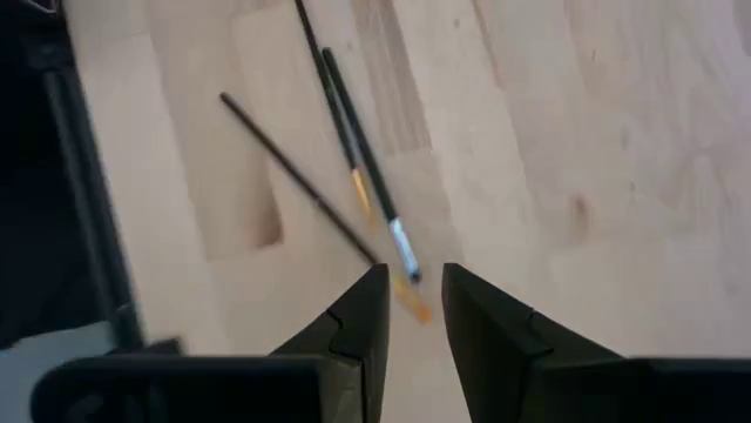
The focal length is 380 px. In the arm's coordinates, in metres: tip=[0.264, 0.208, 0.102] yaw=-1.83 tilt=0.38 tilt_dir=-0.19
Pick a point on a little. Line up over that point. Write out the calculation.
Little: pixel (404, 247)
Spot straight below the gripper: (400, 251)
Error right in the picture: about 0.001 m
Error up in the picture: about 0.002 m
Picture right, in the arm's axes = (cos(yaw), sin(yaw)) = (cos(-1.83), sin(-1.83)) = (-0.256, -0.967)
Picture up, in the arm's axes = (-sin(yaw), cos(yaw)) = (0.967, -0.256)
Move = error right * picture right + error up * picture up = 0.001 * (-0.256, -0.967) + 0.002 * (0.967, -0.256) = (0.002, -0.001) m
New position = tip + move = (0.264, 0.208) + (0.002, -0.001) = (0.266, 0.207) m
Distance to move = sqrt(0.002^2 + (-0.001)^2) = 0.002 m
Lined up before moving (within 0.02 m)? 0.002 < 0.02, so yes
